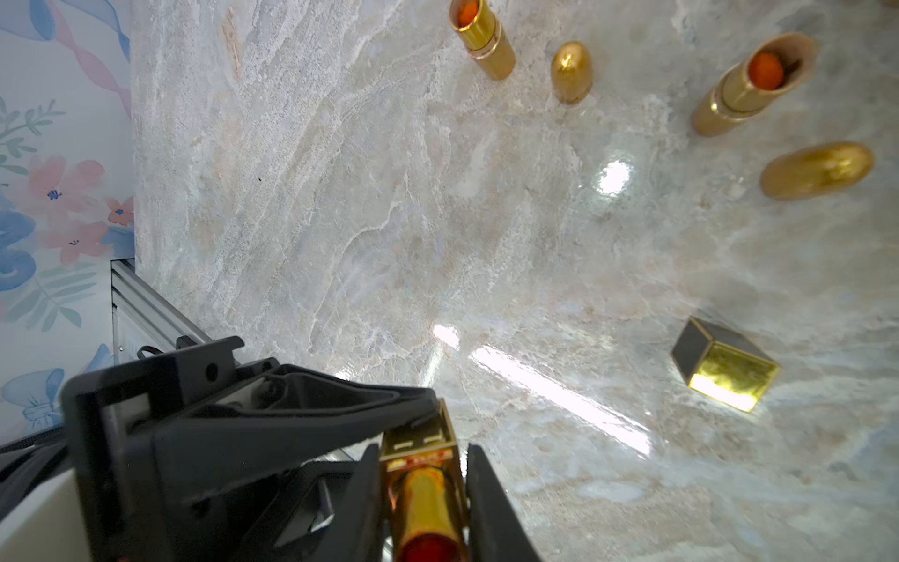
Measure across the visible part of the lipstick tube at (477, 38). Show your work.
Physical size ~ 2.0 cm
Opposite edges: (465, 46), (501, 25)
Size in the image = sqrt((501 - 465)**2 + (46 - 25)**2) = 42 px
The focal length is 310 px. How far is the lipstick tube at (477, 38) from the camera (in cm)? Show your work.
Depth = focal length * physical size / size in the image = 310 * 2.0 / 42 = 14.8 cm
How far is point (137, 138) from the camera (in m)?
0.403
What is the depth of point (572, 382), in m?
0.199
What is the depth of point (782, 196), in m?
0.137
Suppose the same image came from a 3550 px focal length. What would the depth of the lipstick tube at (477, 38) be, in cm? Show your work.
Depth = focal length * physical size / size in the image = 3550 * 2.0 / 42 = 169.0 cm
